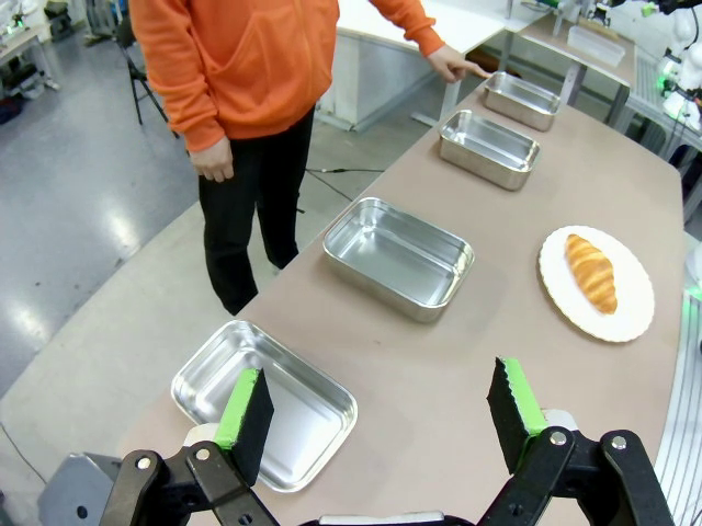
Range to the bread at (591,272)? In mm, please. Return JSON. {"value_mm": 532}
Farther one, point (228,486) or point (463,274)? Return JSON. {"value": "point (463,274)"}
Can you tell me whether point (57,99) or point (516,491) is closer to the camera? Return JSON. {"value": "point (516,491)"}
